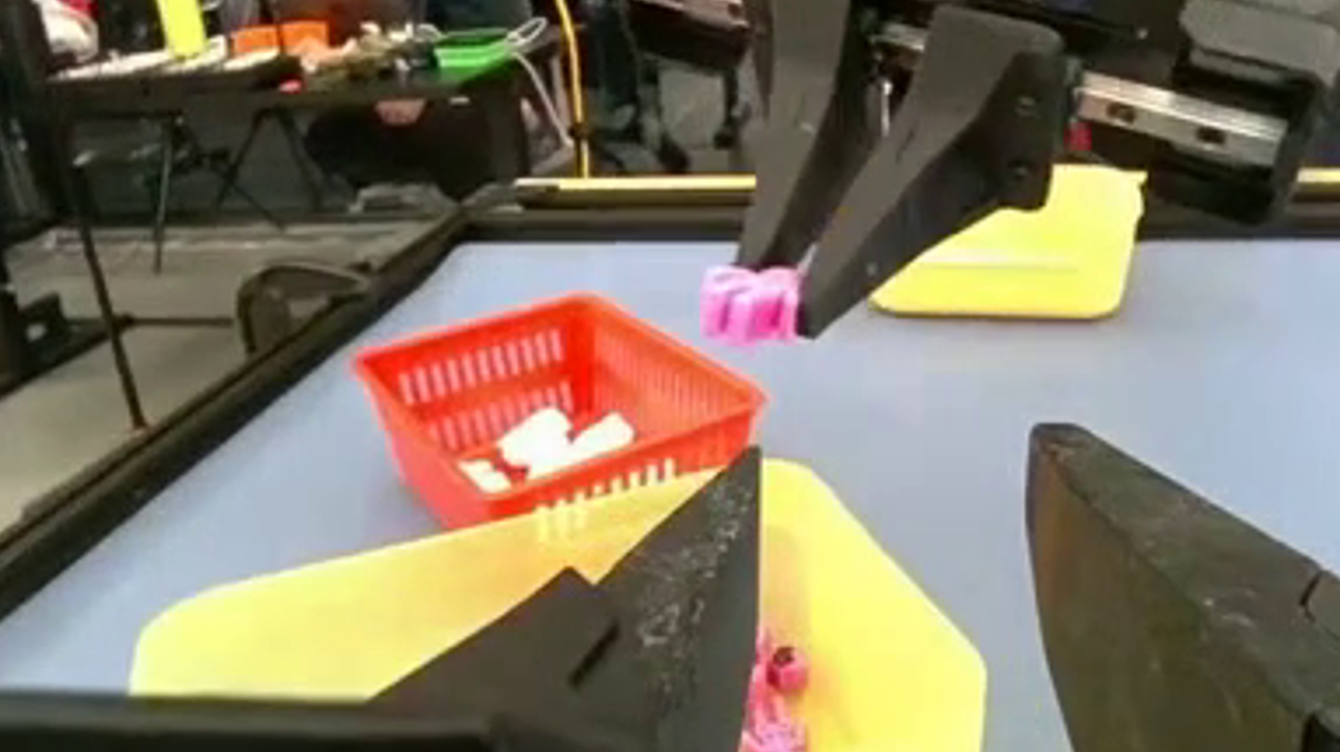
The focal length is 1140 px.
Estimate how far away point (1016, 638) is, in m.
0.367
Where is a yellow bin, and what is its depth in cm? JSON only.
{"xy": [393, 638], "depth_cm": 32.1}
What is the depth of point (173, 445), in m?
0.501
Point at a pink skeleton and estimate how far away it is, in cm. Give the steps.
Position in the image: (753, 302)
Edge pixels: (701, 306), (799, 306)
Apparent span = 799 - 701 = 98 px
Real span ≈ 2.0 cm
Distance from the camera = focal length × real span / apparent span = 1140 × 2.0 / 98 = 23.3 cm
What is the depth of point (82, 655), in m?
0.382
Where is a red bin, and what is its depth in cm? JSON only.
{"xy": [554, 362], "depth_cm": 52.4}
